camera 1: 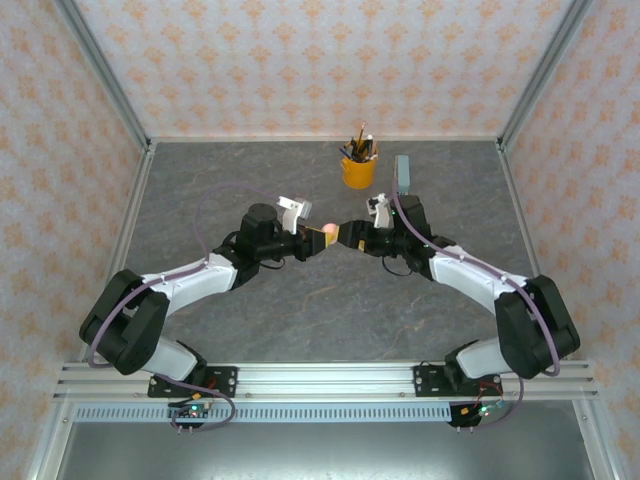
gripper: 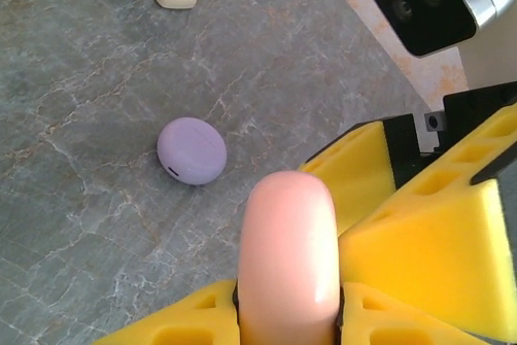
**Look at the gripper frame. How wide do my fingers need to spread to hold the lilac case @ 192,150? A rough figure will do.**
Around 48mm.

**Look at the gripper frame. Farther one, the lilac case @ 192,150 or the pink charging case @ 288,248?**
The lilac case.

